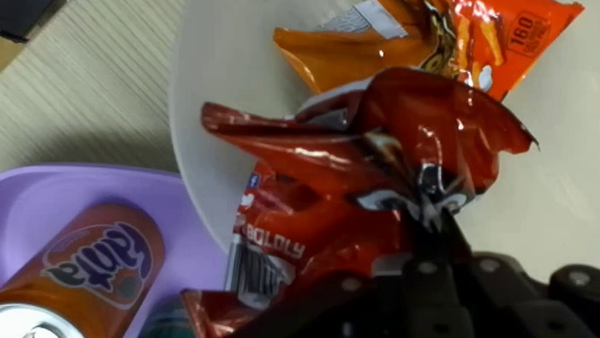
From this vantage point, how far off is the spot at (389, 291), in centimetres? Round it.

12 centimetres

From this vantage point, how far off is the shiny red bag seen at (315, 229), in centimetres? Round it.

15 centimetres

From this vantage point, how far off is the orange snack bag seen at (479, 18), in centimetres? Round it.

21 centimetres

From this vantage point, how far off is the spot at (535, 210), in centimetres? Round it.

26 centimetres

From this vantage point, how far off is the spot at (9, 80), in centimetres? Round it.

30 centimetres

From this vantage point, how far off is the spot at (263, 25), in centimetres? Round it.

26 centimetres

